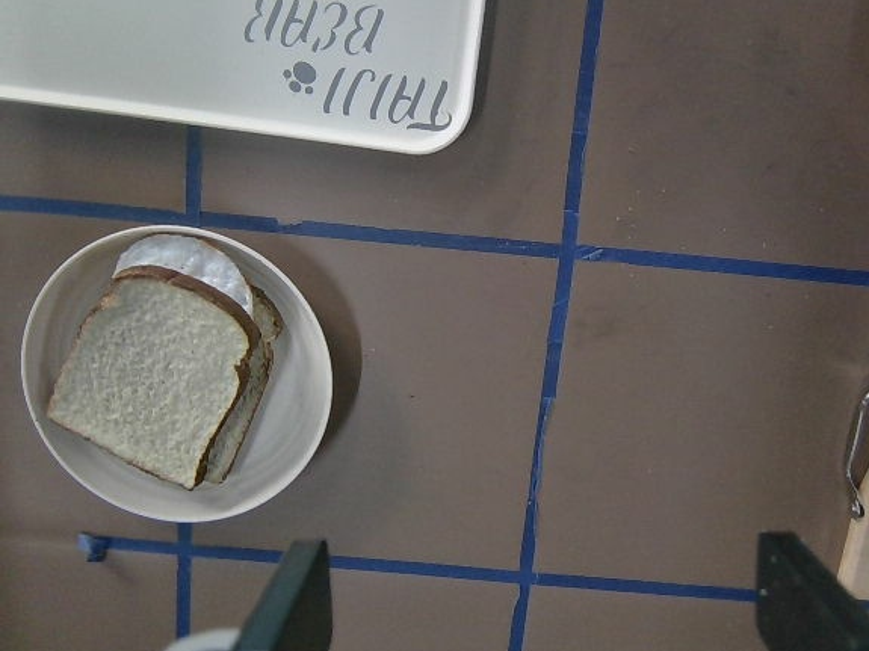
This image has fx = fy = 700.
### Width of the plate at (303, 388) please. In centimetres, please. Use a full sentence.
The span of the plate at (303, 388) from edge to edge is 20.0 centimetres.

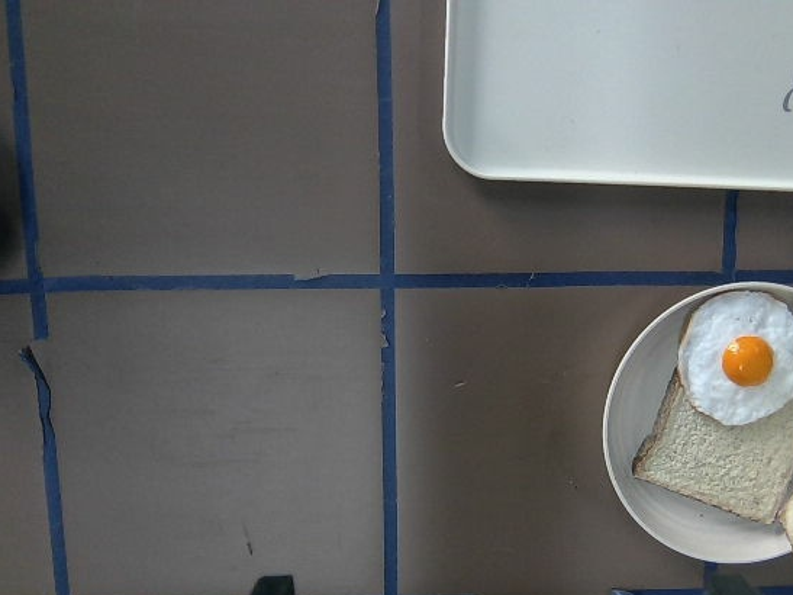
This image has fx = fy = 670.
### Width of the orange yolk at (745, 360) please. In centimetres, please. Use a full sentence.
The span of the orange yolk at (745, 360) from edge to edge is 3.3 centimetres.

